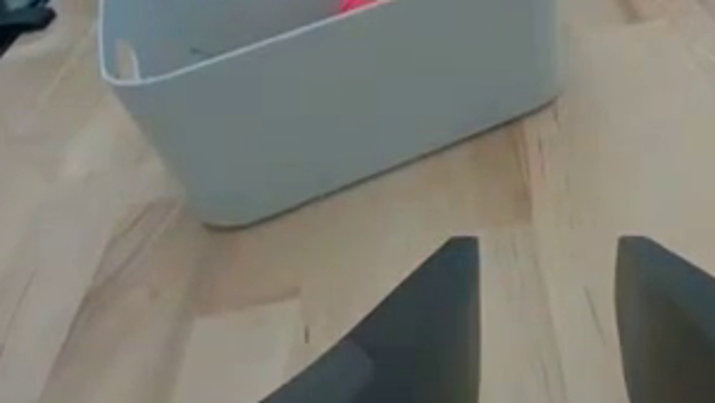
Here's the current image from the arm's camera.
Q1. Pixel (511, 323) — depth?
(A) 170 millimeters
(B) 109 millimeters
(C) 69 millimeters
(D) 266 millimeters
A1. D

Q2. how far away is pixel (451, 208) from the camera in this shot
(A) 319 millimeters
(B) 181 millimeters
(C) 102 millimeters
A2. A

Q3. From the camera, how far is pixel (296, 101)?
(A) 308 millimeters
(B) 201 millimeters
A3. A

